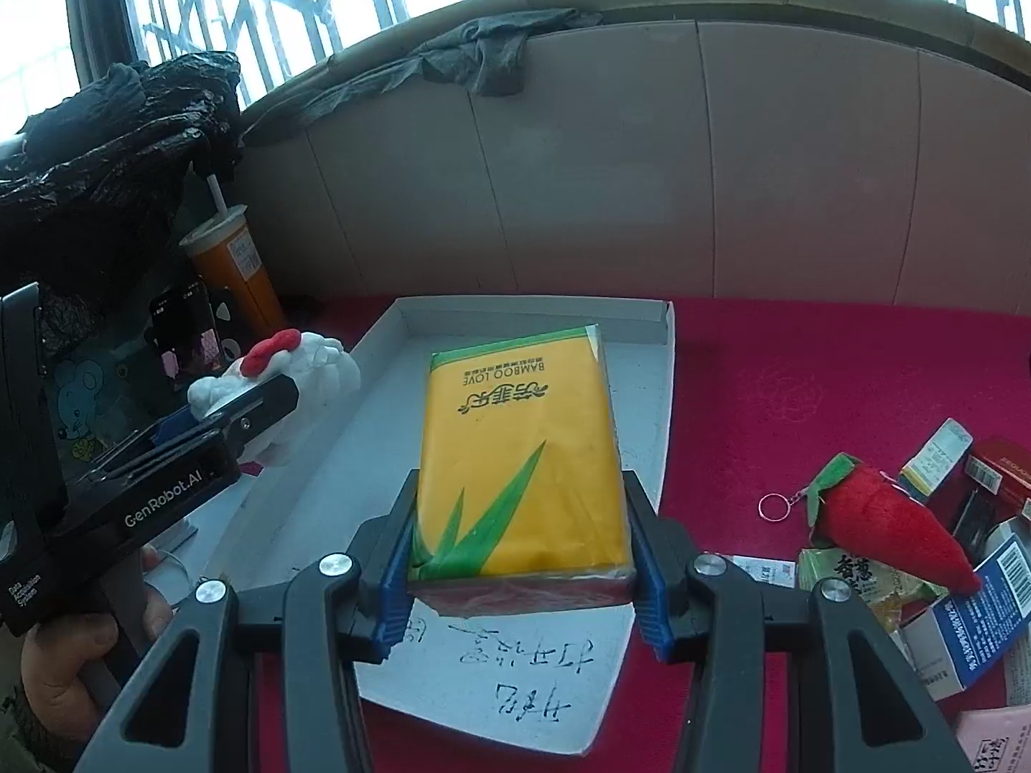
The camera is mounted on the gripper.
Question: How wide is the yellow tissue pack from the gripper's point of view? No need to be exact.
Answer: Best guess: 5 cm.

Question: How far away does the red plush strawberry sit from the point where this was shot? No need to be exact.
Answer: It's roughly 14 cm from the lens.

Question: Distance between the red plush strawberry at (887, 518) and the yellow tissue pack at (520, 453) please
No need to be exact.
Answer: About 18 cm apart.

